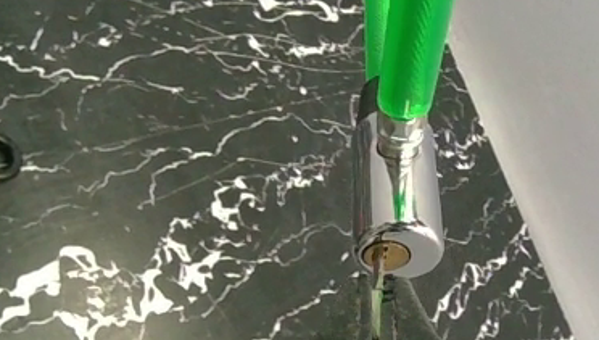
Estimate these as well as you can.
Of point (578, 26) and point (7, 21), the lower depth value goes to point (7, 21).
Of point (342, 12) and point (234, 174), the lower depth value goes to point (234, 174).
Of point (150, 245) and point (227, 82), the lower depth value goes to point (150, 245).
Point (134, 245) has a depth from the camera of 17.5 inches.
The actual distance between point (234, 174) and point (7, 21) is close to 6.8 inches.
Going straight from point (134, 245) to point (150, 245) covers 0.4 inches.
Taking depth into account, point (227, 82) and point (342, 12) are 7.0 inches apart.
